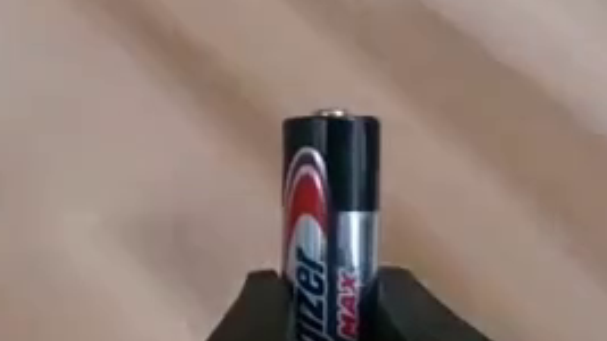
How distant is point (544,253) from point (423,37)?
Options: 0.070 m | 0.033 m
0.070 m
Estimate the camera's range to point (146,105).
Options: 0.329 m | 0.483 m | 0.224 m | 0.709 m
0.224 m
Where along the depth axis is point (112,17), counting from the camera?
Options: 0.233 m | 0.062 m | 0.120 m
0.233 m
Is point (571,169) nearer than 0.5 m to the camera or not?
Options: Yes | No
Yes
How far back from the lens is point (423,37)?
Options: 0.221 m | 0.132 m
0.221 m
How far away does point (398,251) sit from the point where this was shot?
Options: 0.341 m | 0.076 m | 0.125 m | 0.207 m
0.207 m
does point (508,42) sit further than 0.4 m away from the lens
Options: No | Yes
No
Quick one: depth of point (544,253)?
Options: 0.203 m | 0.090 m | 0.135 m | 0.305 m
0.203 m
